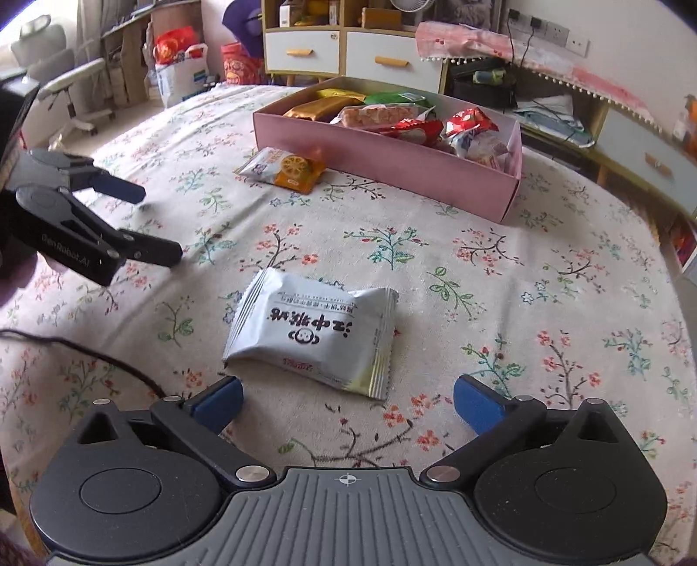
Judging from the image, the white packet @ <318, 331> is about 0.084 metres long.
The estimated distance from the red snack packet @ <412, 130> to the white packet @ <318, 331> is 0.182 metres.
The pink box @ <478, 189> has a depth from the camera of 0.239 metres.
